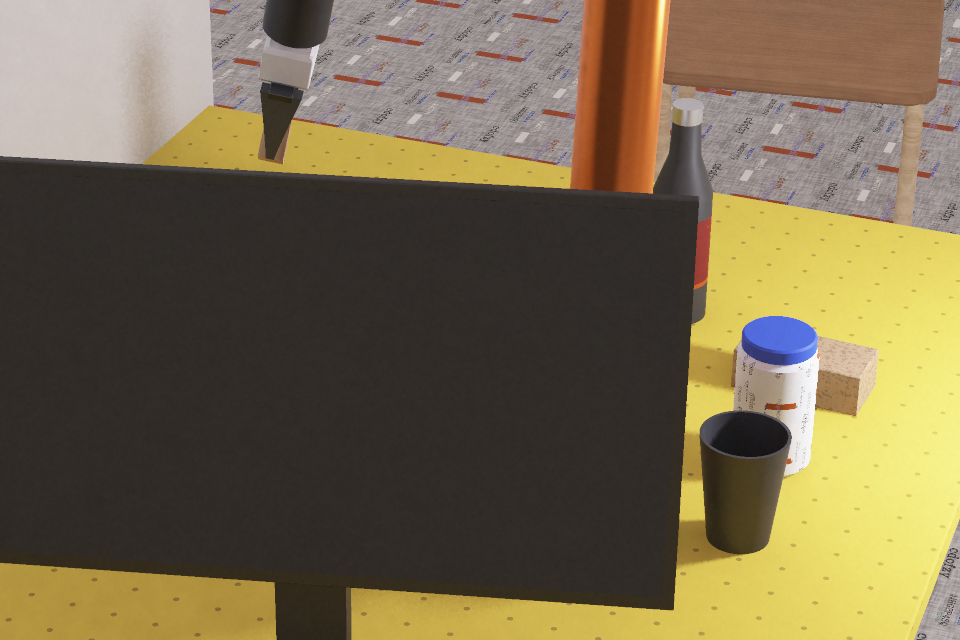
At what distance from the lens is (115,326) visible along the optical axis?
1.824 metres

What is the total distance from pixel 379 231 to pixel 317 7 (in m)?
0.401

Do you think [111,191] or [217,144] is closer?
[111,191]

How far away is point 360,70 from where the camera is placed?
494.2 centimetres

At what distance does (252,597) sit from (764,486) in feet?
1.461

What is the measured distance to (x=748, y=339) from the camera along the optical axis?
7.412 ft

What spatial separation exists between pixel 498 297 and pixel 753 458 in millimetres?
441

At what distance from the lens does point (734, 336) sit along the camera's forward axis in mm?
2538

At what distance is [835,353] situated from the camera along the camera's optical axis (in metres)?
2.425

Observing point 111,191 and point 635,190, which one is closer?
point 111,191

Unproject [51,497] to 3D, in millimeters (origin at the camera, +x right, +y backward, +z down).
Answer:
(-322, -1902, 133)

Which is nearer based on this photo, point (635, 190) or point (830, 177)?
point (635, 190)

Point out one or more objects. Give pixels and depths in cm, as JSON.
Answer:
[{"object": "cup", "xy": [742, 477], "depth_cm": 215.1}]

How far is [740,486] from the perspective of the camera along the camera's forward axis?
2.157 meters

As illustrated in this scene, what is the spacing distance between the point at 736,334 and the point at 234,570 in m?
0.785

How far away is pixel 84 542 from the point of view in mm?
1919

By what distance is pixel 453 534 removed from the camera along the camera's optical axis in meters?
1.881

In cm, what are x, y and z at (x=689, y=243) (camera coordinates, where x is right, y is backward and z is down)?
(14.4, -174.4, -5.3)
